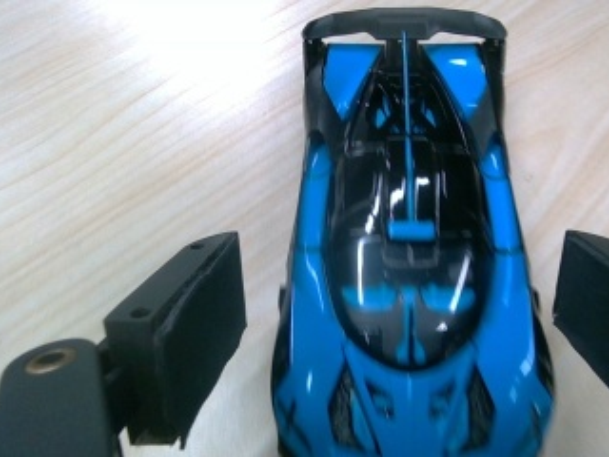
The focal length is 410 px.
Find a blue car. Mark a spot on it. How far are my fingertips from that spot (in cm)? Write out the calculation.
Where the fingertips would meet: pixel (395, 256), depth ≈ 11.4 cm
Blue car: pixel (413, 372), depth ≈ 9.2 cm
Ahead = object depth - fingertip depth = 9.2 - 11.4 = -2.2 cm
Right of the fingertips ≈ 0.2 cm
Down from the fingertips ≈ 2.5 cm
Total distance = sqrt(ahead^2 + right^2 + down^2) = sqrt((-2.2)^2 + 0.2^2 + 2.5^2) = 3.3 cm
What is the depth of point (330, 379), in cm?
9.3
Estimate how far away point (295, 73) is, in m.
0.176
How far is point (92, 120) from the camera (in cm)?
16.6
